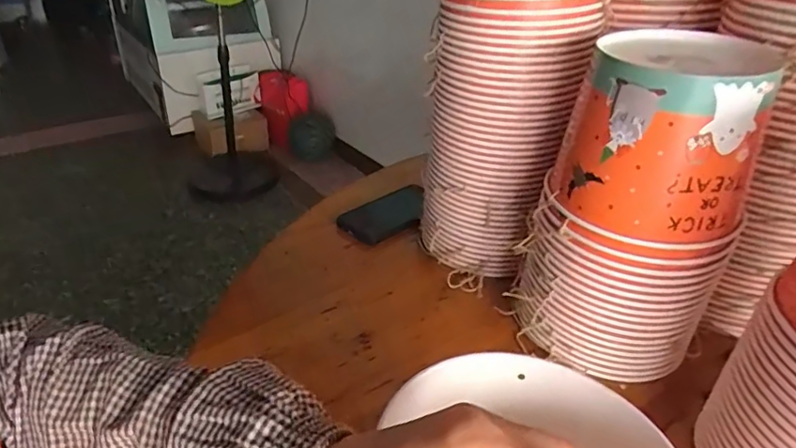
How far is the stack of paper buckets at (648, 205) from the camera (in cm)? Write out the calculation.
Opposite edges: (712, 32), (583, 373)
Real size ≈ 32.7 cm
Size in the image = √((712 − 583)² + (373 − 32)²) = 365 px
Focal length ≈ 530 px
Depth = focal length × real size ÷ size in the image = 530 × 32.7 ÷ 365 = 47.5 cm
